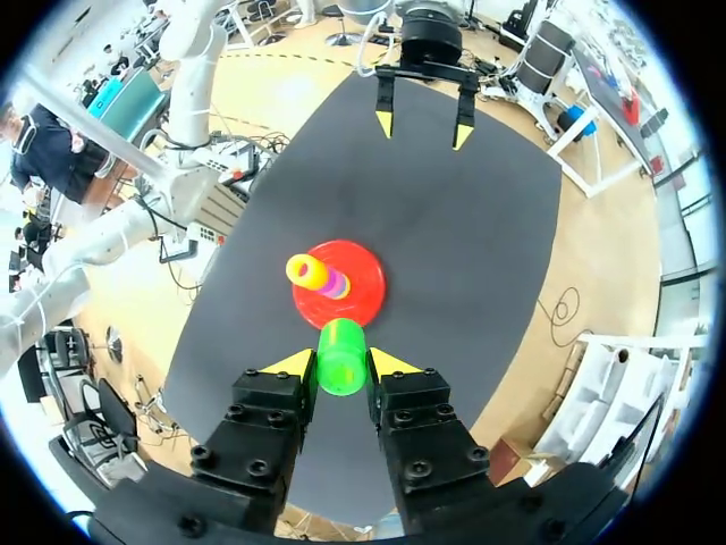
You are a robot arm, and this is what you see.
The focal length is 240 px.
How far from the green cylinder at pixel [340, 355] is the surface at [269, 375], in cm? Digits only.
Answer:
3.8
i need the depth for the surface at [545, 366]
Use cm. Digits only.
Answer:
99.0
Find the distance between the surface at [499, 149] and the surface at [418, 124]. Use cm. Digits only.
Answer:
21.1
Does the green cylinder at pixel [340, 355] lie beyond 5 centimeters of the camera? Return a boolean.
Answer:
true
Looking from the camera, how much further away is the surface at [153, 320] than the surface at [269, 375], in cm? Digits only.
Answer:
126.0
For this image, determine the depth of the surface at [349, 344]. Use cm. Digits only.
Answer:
12.3
